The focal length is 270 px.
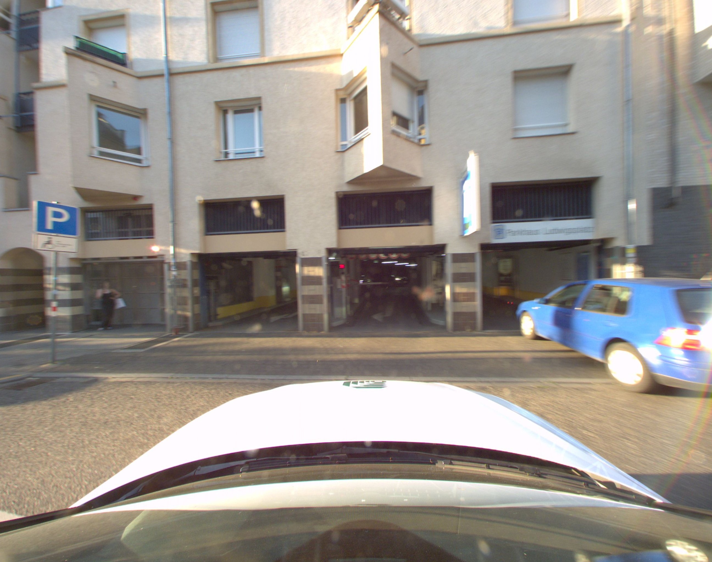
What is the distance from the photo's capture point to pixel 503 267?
1262 centimetres

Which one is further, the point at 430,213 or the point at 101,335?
the point at 101,335

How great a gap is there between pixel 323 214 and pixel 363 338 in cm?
351

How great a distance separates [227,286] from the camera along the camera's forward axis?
12052 mm

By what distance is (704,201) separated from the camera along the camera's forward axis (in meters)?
6.28

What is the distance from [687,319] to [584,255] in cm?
591

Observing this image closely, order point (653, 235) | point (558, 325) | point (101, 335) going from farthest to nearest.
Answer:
point (101, 335) > point (653, 235) > point (558, 325)

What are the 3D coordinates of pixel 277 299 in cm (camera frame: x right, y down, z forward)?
(-451, 107, 1430)

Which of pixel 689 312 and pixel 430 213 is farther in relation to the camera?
pixel 430 213

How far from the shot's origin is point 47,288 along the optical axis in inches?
384

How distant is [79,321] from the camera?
27.4 feet

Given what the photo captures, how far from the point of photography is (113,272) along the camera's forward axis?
31.4 ft

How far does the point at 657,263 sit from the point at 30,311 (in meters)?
18.9

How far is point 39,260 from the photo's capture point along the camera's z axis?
9.56m

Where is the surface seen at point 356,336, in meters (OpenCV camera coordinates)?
(-0.12, 1.54, 7.33)

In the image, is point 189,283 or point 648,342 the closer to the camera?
point 648,342

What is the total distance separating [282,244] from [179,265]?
3076 millimetres

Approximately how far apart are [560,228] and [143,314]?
1337cm

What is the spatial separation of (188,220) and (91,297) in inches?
225

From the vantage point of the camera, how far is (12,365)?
17.4 feet

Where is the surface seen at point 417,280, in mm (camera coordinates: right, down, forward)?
(3312, 33, 15688)

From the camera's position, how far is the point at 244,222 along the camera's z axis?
364 inches

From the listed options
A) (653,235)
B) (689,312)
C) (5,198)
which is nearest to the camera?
(689,312)
